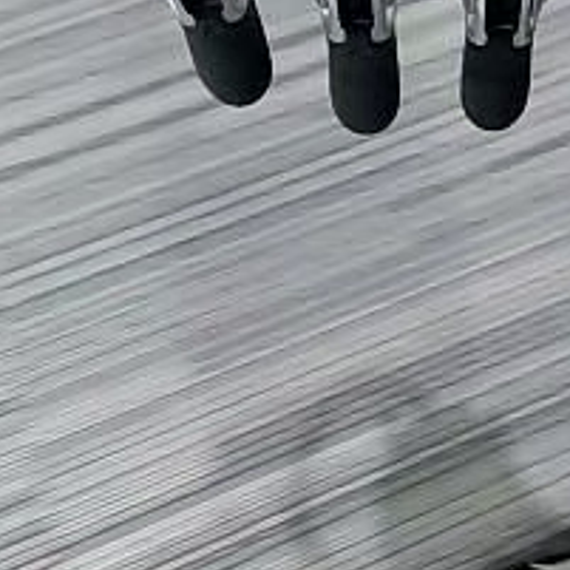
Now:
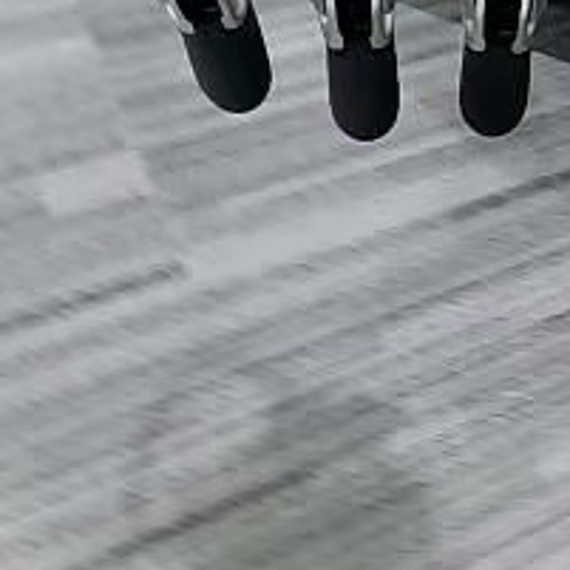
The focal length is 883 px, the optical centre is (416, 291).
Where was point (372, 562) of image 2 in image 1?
out of view
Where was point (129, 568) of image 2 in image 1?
[487, 177]
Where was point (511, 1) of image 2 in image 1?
on the gripper
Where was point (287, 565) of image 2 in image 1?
out of view
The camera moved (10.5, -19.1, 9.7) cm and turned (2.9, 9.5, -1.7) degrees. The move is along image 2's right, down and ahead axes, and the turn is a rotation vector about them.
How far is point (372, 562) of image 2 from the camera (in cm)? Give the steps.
In image 1: out of view, so can't triangulate
Estimated depth ≈ 49.1 cm
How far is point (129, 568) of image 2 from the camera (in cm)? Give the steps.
In image 1: (487, 177)
Lens distortion: small
With the camera's turn undone = (487, 177) rotated by (-2.9, -9.5, 1.7) degrees = (343, 222)
Parallax in y = 222 - 568 = -346 px
Pixels from centre = 222 - 291 = -69 px
Depth = (focal length * move down - pixels from centre * move ahead) / parallax = (883 * (-19.1) - (-69) * 9.7) / (-346) = (-16865.3 - (-669.3)) / (-346) = -16196 / (-346) = 46.8 cm
